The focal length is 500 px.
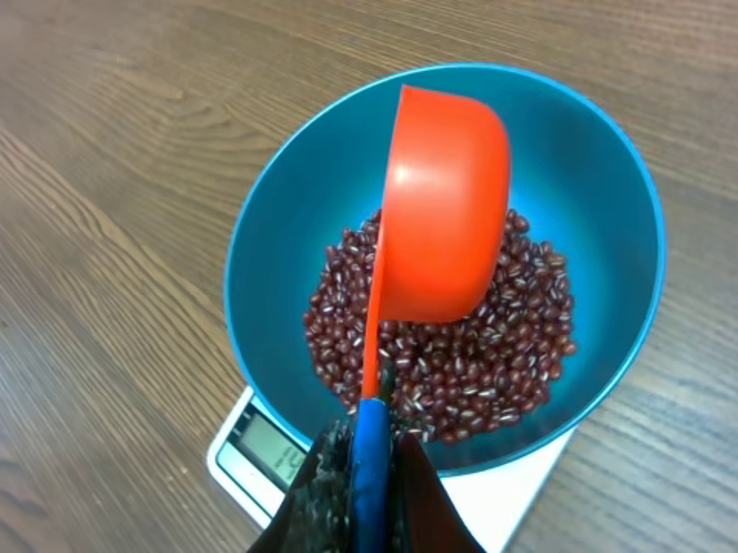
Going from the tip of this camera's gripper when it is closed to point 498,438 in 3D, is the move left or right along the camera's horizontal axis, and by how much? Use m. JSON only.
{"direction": "right", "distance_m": 0.045}

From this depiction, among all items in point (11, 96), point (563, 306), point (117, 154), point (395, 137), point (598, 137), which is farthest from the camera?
point (11, 96)

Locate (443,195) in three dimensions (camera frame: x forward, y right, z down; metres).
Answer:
(0.110, 0.017, -0.018)

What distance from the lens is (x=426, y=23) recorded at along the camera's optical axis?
0.373m

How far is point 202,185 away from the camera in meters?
0.384

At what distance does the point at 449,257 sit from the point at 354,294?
0.421 feet

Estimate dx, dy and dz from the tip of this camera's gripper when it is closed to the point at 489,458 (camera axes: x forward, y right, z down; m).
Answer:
(0.059, 0.035, 0.022)

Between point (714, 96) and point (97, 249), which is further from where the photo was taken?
point (97, 249)

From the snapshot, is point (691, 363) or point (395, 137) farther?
point (691, 363)

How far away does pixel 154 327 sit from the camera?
0.345 meters

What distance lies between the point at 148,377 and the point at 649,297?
0.982 ft

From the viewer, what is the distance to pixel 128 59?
482mm

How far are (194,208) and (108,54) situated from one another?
9.55 inches

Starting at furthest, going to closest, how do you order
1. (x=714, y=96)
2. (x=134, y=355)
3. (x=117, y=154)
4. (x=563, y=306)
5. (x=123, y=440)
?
1. (x=117, y=154)
2. (x=134, y=355)
3. (x=123, y=440)
4. (x=714, y=96)
5. (x=563, y=306)

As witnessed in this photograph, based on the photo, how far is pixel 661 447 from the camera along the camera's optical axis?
0.224 metres

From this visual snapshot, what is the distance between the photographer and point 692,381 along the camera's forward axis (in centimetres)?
23.0

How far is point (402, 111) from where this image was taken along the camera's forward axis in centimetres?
11.6

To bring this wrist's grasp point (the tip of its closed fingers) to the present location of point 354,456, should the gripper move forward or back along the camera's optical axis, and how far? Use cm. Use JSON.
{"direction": "back", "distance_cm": 1.7}

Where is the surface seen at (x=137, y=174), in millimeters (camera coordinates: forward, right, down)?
(413, -189, -84)

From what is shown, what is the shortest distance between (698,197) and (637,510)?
0.536ft

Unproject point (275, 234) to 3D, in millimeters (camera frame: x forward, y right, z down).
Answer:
(235, -43, -20)

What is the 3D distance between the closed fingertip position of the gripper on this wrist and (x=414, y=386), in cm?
11.6

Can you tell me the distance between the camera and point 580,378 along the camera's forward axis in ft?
0.631

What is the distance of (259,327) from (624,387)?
17.6cm

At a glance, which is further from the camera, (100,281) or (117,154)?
(117,154)

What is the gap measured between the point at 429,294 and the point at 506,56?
0.921 feet

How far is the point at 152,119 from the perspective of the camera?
1.425 ft
